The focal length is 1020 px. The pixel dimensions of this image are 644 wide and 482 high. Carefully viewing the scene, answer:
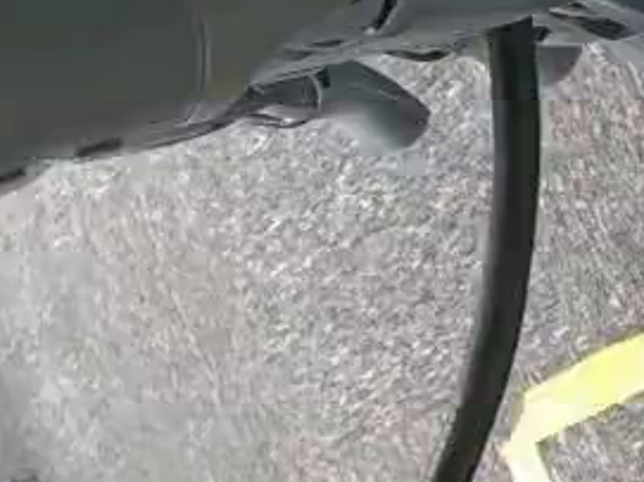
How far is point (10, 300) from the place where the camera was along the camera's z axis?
1651 millimetres

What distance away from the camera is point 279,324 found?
1.126 m

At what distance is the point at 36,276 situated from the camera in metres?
1.557

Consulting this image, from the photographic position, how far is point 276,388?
1.153m

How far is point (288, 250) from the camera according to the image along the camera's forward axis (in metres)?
1.090

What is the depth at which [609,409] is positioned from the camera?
788mm

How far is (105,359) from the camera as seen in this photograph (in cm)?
144.9

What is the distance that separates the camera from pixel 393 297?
38.28 inches

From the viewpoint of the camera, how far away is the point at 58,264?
4.913ft

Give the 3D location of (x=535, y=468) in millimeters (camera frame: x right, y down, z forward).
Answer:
(185, 199, 862)

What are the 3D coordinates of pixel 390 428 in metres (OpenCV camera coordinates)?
(0.070, 0.186, 1.011)

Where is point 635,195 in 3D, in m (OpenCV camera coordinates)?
(0.233, -0.035, 0.737)
